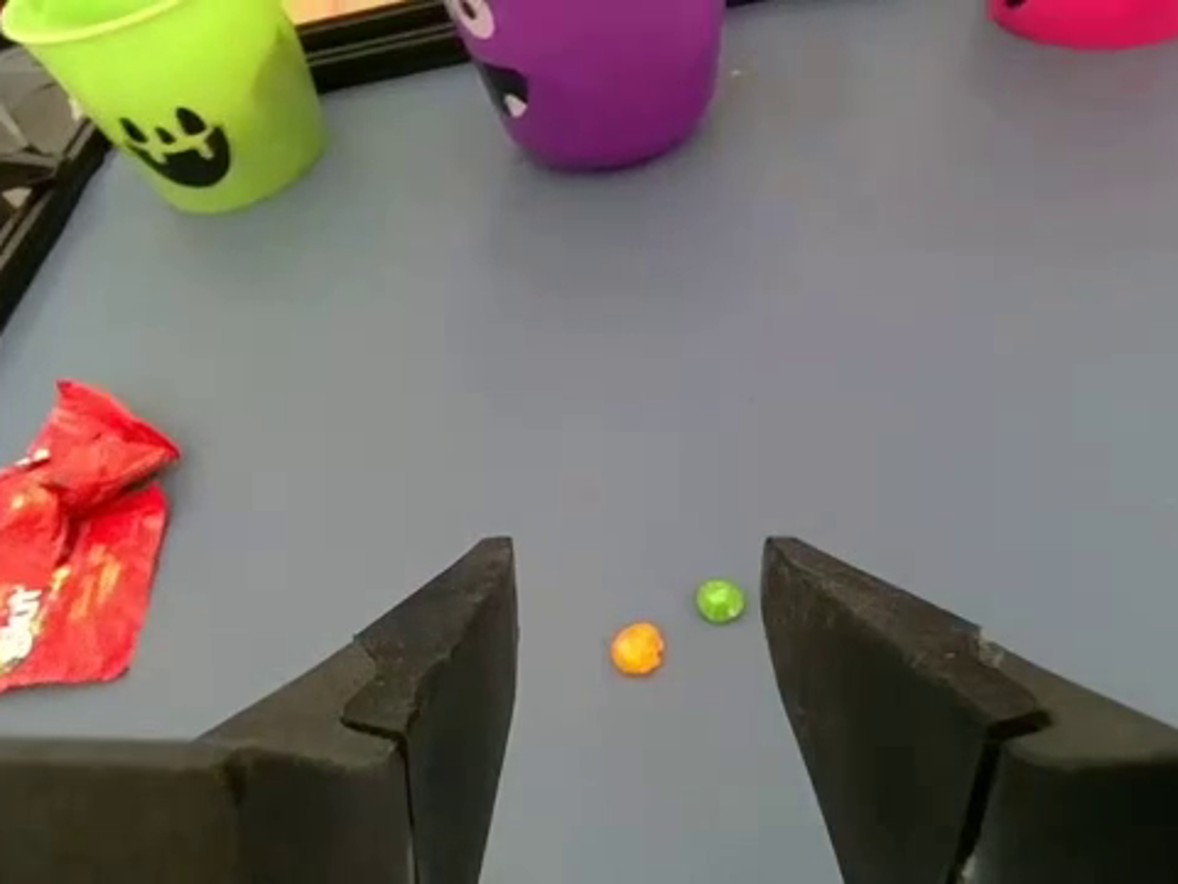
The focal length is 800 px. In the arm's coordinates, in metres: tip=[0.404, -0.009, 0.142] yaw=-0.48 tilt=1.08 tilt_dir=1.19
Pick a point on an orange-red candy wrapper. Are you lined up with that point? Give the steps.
Orange-red candy wrapper: at (57, 629)
Spot straight below the gripper: (707, 865)
Offset right in the picture ≈ -0.235 m
Offset up in the picture ≈ 0.090 m
Picture right, in the arm's axes = (cos(yaw), sin(yaw)) = (cos(-0.48), sin(-0.48)) = (0.887, -0.462)
Picture up, in the arm's axes = (-sin(yaw), cos(yaw)) = (0.462, 0.887)
Move = offset right × picture right + offset up × picture up = -0.235 × (0.887, -0.462) + 0.090 × (0.462, 0.887) = (-0.167, 0.188) m
Target = tip + move = (0.404, -0.009) + (-0.167, 0.188) = (0.237, 0.179) m
Distance to move = √((-0.167)² + 0.188²) = 0.251 m
Lined up (within 0.02 m)? 0.251 ≥ 0.02, so no
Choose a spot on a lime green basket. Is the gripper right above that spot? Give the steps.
Lime green basket: at (182, 72)
Spot straight below the gripper: (707, 865)
Offset right in the picture ≈ -0.220 m
Offset up in the picture ≈ 0.354 m
Picture right, in the arm's axes = (cos(yaw), sin(yaw)) = (cos(-0.48), sin(-0.48)) = (0.887, -0.462)
Picture up, in the arm's axes = (-sin(yaw), cos(yaw)) = (0.462, 0.887)
Move = offset right × picture right + offset up × picture up = -0.220 × (0.887, -0.462) + 0.354 × (0.462, 0.887) = (-0.032, 0.416) m
Target = tip + move = (0.404, -0.009) + (-0.032, 0.416) = (0.372, 0.407) m
Distance to move = √((-0.032)² + 0.416²) = 0.417 m
Lined up (within 0.02 m)? 0.417 ≥ 0.02, so no
